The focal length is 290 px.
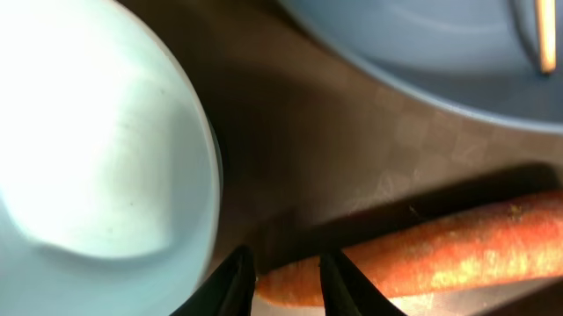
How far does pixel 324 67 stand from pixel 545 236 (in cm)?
9.6

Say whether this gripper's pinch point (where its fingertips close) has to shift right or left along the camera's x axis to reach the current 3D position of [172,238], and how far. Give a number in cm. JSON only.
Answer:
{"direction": "left", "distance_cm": 4.5}

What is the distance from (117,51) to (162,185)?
5.5 centimetres

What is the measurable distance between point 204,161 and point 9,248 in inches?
3.59

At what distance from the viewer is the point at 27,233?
0.12 m

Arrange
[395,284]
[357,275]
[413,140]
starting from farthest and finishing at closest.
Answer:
[413,140]
[395,284]
[357,275]

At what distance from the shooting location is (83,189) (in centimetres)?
11.8

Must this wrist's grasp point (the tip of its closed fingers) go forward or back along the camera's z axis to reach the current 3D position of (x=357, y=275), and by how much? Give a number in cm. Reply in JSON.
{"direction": "back", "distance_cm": 2.3}

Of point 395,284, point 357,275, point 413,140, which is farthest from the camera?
point 413,140

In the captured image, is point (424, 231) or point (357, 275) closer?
point (357, 275)

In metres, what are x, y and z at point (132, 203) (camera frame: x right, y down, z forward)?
(-0.063, 0.018, 0.118)

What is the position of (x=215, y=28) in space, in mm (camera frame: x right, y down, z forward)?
(-29, -55, 120)

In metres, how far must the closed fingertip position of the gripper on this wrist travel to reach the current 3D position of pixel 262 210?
0.03

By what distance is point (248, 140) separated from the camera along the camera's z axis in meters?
0.12

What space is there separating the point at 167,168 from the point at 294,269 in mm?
64

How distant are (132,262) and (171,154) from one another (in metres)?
0.05

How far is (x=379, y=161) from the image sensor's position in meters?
0.12

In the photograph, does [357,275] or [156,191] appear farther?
[156,191]

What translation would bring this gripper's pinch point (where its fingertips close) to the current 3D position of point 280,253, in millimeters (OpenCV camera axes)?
(-1, 7, 28)

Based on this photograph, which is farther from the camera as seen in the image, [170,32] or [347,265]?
[170,32]

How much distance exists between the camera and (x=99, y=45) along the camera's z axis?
0.357ft

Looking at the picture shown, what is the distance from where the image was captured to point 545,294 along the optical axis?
0.12 metres

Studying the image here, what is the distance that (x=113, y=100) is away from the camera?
0.376 feet

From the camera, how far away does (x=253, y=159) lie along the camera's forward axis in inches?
4.79

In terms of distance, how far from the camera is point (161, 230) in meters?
0.12

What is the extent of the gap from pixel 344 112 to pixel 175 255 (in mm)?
92

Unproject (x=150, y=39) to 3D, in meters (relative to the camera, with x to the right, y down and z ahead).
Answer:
(-0.051, -0.046, 0.109)
